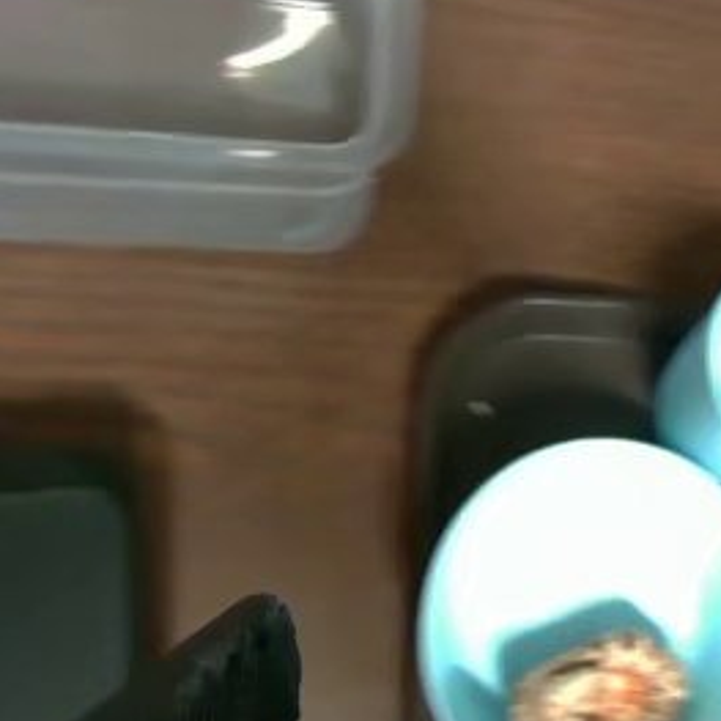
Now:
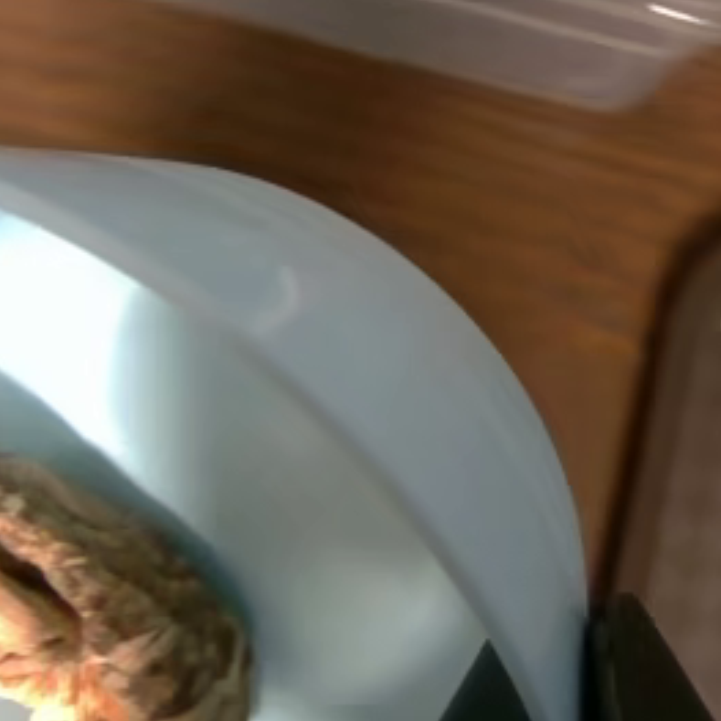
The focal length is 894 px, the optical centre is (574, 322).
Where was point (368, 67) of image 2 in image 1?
[112, 256]
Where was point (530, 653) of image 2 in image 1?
on the gripper
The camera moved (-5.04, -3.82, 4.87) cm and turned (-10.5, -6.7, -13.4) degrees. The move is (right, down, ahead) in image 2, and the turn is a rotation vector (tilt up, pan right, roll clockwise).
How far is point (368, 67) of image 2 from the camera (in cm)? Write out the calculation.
Match in image 1: (112, 256)
Lens distortion: small
Corrected for the turn = (112, 256) rotated by (10.5, 6.7, 13.4) degrees = (267, 2)
Shift in x = 267 − 368 = -101 px
Pixels from centre = 267 − 574 = -307 px
Depth = (focal length × move right − pixels from centre × move ahead) ÷ shift = (894 × (-5.04) − (-307) × 4.87) ÷ (-101) = (-4505.76 − (-1495.09)) ÷ (-101) = -3010.67 ÷ (-101) = 29.8 cm
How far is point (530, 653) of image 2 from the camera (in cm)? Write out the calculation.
Match in image 1: it moves with the camera, so can't triangulate
Depth by eye ≈ 7.2 cm
